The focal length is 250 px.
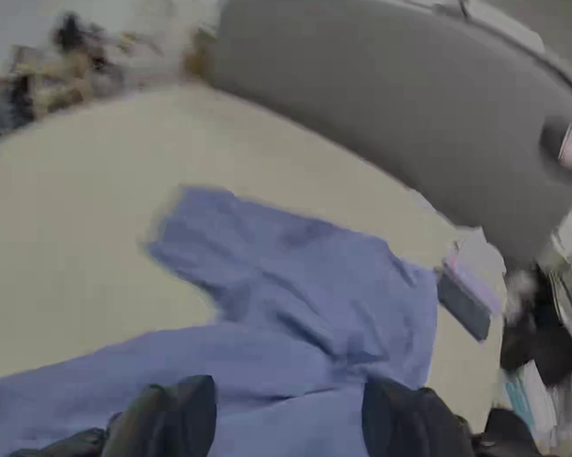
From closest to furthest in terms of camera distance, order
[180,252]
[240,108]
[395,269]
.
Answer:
[180,252] < [395,269] < [240,108]

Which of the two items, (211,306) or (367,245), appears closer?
(211,306)

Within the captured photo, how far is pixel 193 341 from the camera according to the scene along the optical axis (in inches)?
8.96

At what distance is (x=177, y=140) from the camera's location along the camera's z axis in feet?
1.915

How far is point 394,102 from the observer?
62.1 centimetres

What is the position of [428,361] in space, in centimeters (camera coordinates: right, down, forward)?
(19.8, 17.4, 27.3)

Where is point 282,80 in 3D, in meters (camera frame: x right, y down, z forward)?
(-0.013, -0.553, 0.841)

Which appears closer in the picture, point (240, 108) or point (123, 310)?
point (123, 310)

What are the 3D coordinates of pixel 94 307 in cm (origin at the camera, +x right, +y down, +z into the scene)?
(-22.6, 8.2, 22.9)

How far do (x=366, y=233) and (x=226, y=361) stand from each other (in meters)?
0.333

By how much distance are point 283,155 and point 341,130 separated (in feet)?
0.876

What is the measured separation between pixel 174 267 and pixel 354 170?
53.9 cm

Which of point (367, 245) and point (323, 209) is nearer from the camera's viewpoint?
point (367, 245)

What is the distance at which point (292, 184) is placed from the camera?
0.525 m

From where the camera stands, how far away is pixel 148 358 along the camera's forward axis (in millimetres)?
203

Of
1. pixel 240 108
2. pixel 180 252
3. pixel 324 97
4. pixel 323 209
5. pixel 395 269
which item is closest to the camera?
pixel 180 252

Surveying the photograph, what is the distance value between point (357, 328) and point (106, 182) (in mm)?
500

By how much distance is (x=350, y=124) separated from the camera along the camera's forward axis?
741 millimetres

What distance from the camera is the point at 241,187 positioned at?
470 millimetres

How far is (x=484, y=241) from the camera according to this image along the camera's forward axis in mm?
539

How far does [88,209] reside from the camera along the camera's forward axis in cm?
34.3

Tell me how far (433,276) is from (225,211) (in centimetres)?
38.4
